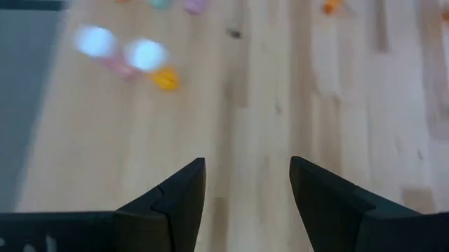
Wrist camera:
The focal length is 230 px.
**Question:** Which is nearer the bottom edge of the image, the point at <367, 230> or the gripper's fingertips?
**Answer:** The point at <367, 230>.

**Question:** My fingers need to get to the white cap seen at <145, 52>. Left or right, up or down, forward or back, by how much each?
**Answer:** Left: 7.6 cm, up: 5.0 cm, forward: 9.6 cm.

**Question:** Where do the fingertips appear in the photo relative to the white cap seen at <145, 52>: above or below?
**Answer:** Below.

